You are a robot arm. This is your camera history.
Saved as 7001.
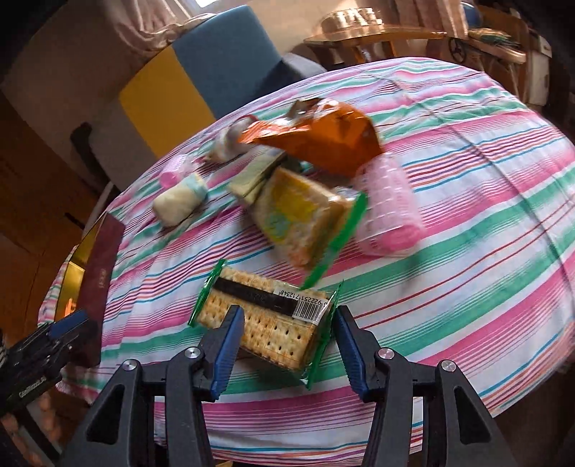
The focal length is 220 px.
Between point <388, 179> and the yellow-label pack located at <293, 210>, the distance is 7 centimeters.
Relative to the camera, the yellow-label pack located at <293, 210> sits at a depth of 14 centimeters.
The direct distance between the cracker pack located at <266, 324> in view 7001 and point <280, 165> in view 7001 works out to 14 centimeters.
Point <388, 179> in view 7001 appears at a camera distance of 12 centimeters.
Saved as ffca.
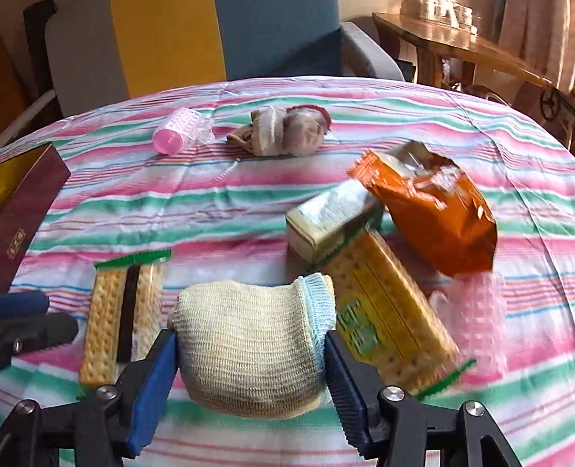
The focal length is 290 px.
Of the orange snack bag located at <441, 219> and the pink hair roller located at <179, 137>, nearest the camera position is the orange snack bag.
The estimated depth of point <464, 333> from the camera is 13 centimeters.
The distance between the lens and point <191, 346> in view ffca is 10 centimeters.
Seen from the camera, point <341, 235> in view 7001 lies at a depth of 11 centimeters.
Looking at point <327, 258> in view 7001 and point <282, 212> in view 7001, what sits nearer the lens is point <327, 258> in view 7001.
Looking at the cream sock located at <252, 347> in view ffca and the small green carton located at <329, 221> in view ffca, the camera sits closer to the cream sock.
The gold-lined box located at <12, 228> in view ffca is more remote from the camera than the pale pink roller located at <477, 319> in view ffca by 6 centimeters.
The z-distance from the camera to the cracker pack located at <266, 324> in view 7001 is 12 centimeters.
